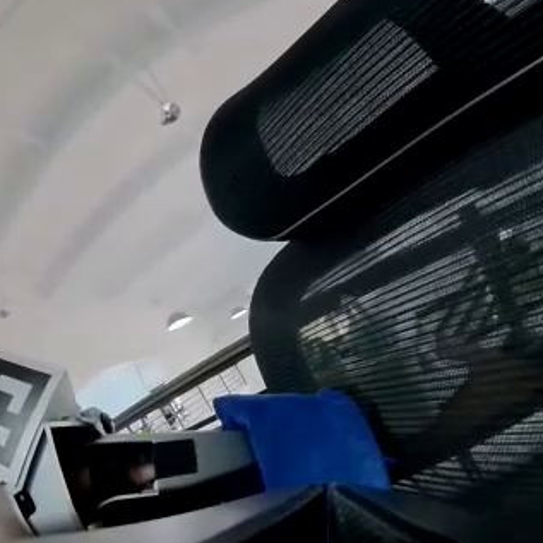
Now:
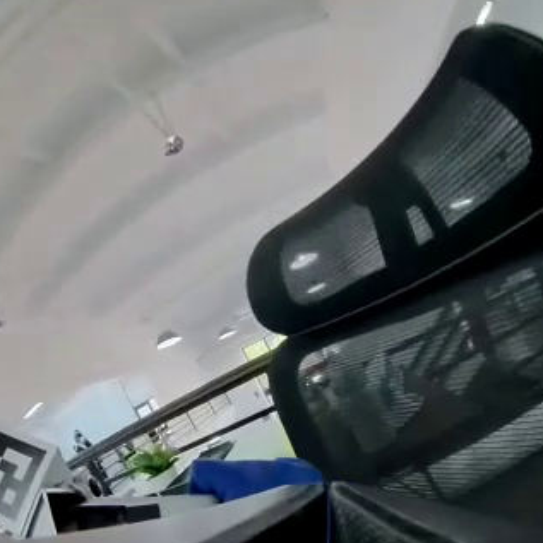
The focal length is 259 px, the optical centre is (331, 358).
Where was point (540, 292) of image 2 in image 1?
moved
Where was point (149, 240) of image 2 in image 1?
[154, 219]
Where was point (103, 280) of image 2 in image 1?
[109, 263]
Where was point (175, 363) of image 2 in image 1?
[188, 345]
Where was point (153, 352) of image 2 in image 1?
[164, 334]
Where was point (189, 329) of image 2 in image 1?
[200, 309]
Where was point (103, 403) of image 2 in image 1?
[118, 388]
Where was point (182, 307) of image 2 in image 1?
[192, 287]
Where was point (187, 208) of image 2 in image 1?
[190, 183]
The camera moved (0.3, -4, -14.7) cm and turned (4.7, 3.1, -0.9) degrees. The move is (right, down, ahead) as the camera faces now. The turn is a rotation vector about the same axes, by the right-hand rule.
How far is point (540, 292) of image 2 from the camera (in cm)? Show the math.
Same point in image 1: it moved, so can't triangulate
Depth by eye ≈ 15.0 cm
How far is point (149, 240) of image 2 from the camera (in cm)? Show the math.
Same point in image 1: (154, 219)
Lens distortion: too large to triangulate
Depth by eye ≈ 341.1 cm
